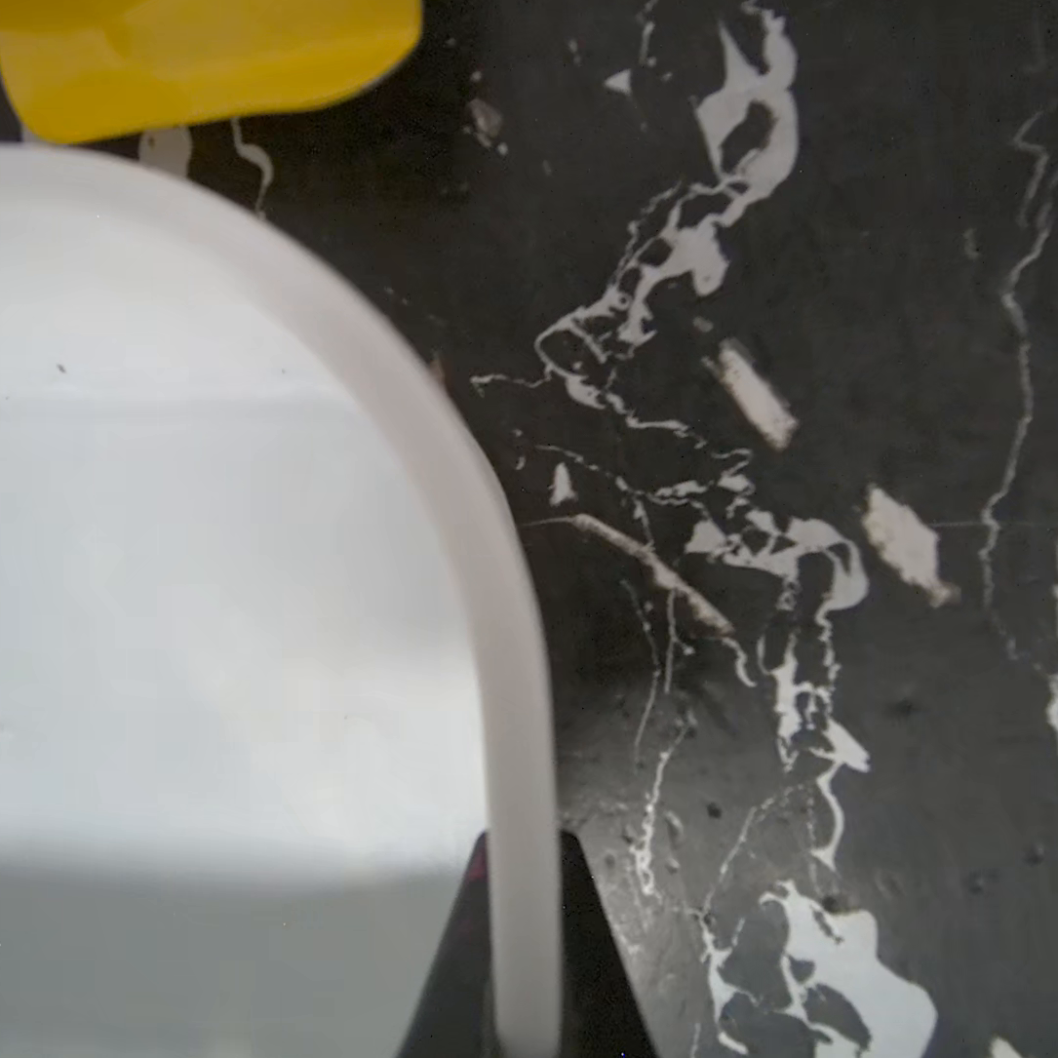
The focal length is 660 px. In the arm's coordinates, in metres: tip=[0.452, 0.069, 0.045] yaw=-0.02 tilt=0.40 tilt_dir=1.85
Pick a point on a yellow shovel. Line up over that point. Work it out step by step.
Yellow shovel: at (196, 19)
Spot straight below the gripper: (558, 763)
Offset right in the picture ≈ -0.057 m
Offset up in the picture ≈ 0.120 m
Picture right, in the arm's axes = (cos(yaw), sin(yaw)) = (cos(-0.02), sin(-0.02)) = (1.000, -0.020)
Picture up, in the arm's axes = (-sin(yaw), cos(yaw)) = (0.020, 1.000)
Move = offset right · picture right + offset up · picture up = -0.057 · (1.000, -0.020) + 0.120 · (0.020, 1.000) = (-0.055, 0.121) m
New position = tip + move = (0.452, 0.069) + (-0.055, 0.121) = (0.397, 0.190) m
Length of the move = √((-0.055)² + 0.121²) = 0.133 m
Lined up before moving (within 0.02 m)? 0.133 ≥ 0.02, so no
